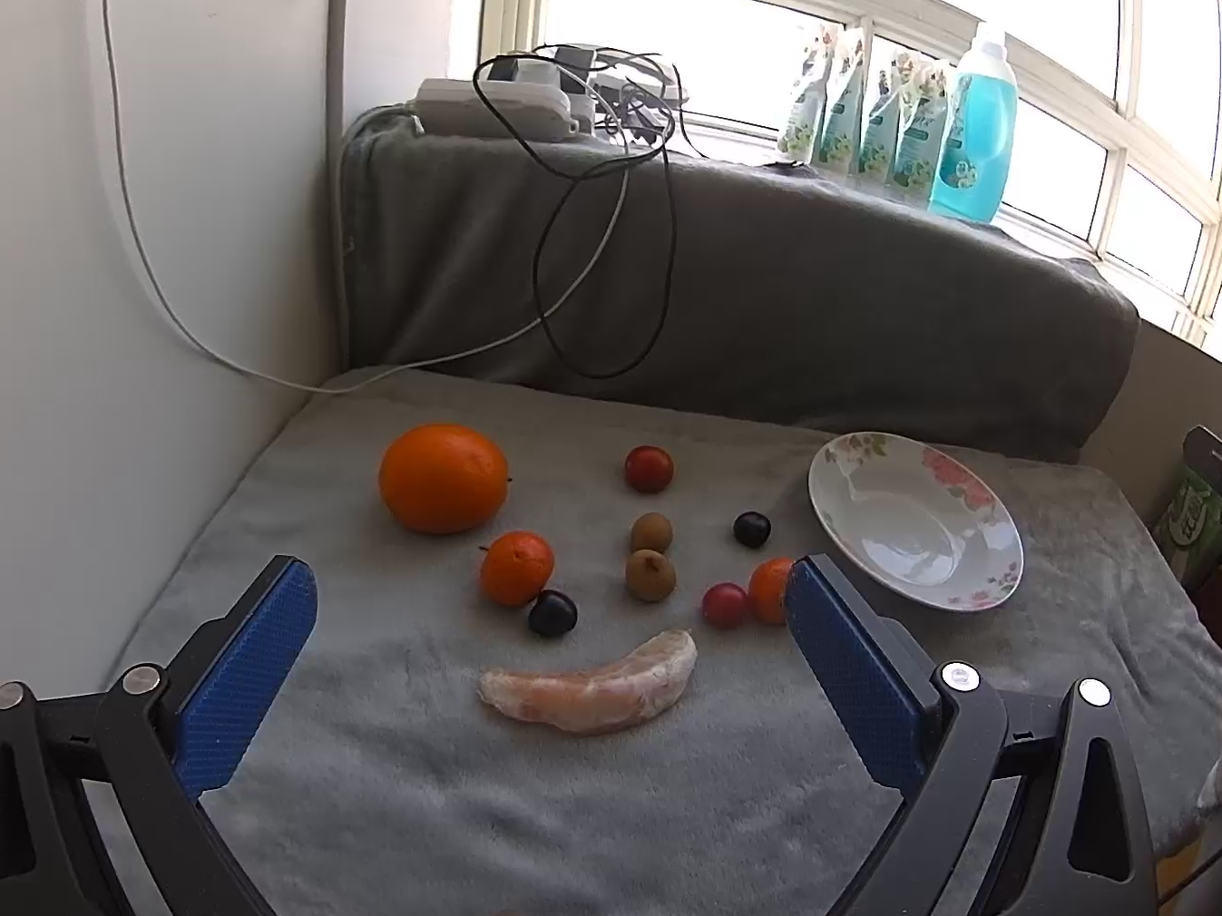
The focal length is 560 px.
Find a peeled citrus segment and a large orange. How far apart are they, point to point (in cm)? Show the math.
Peeled citrus segment: pixel (615, 696), depth ≈ 21.5 cm
Large orange: pixel (444, 480), depth ≈ 29.8 cm
Gap in the image plane ≈ 12.1 cm
Depth gap = 29.8 - 21.5 = 8.3 cm
Total distance = √(gap in the image plane² + depth gap²) = √(12.1² + 8.3²) = 14.7 cm
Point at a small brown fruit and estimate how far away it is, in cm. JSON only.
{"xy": [650, 573], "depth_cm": 28.3}
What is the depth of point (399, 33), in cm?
44.5
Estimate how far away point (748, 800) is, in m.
0.18
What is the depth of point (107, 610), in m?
0.20
